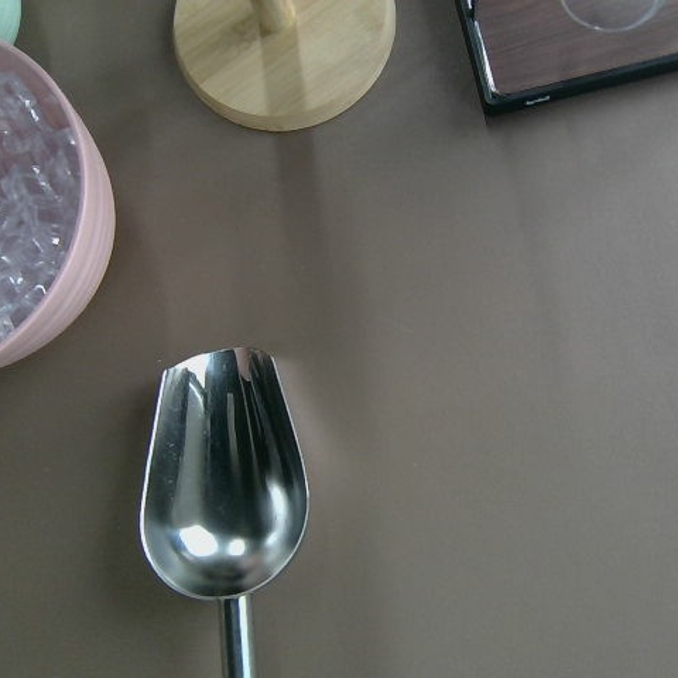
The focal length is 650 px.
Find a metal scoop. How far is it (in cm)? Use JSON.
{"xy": [223, 502], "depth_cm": 39.0}
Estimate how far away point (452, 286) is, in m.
0.419
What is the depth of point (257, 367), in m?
0.411
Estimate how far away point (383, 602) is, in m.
0.396
